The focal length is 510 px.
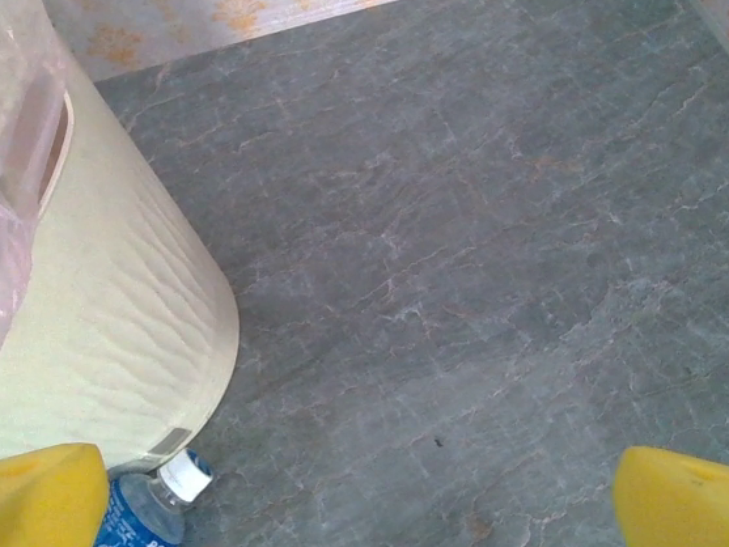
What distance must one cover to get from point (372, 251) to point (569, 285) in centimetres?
16.2

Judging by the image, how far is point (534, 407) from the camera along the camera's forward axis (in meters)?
0.368

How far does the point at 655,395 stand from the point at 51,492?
0.384 meters

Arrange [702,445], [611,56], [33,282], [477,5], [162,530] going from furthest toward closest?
[477,5]
[611,56]
[702,445]
[162,530]
[33,282]

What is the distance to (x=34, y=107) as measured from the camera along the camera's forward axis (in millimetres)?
179

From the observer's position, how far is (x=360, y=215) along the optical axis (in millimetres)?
458

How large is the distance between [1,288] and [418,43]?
1.578 ft

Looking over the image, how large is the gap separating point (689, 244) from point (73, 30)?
0.623 meters

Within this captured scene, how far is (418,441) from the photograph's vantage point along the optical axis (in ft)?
1.209

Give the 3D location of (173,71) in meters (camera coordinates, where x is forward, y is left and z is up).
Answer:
(0.576, 0.217, 0.229)

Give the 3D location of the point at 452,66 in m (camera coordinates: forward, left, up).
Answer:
(0.521, -0.089, 0.211)

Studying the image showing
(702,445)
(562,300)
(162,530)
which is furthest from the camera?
(562,300)

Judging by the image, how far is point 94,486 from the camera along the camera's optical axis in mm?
90

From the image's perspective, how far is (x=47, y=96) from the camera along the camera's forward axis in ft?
0.613

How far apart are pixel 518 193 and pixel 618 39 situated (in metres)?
0.209

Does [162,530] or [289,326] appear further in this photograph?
[289,326]

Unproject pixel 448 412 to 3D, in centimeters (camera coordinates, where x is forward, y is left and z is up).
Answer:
(37.4, -6.1, -10.2)

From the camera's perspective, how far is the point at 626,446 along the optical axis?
13.72 inches

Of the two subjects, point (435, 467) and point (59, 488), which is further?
point (435, 467)

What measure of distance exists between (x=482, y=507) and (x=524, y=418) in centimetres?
6.8

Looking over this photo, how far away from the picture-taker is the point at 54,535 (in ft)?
0.257

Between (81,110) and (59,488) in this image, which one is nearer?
(59,488)

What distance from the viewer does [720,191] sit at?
42.2 centimetres
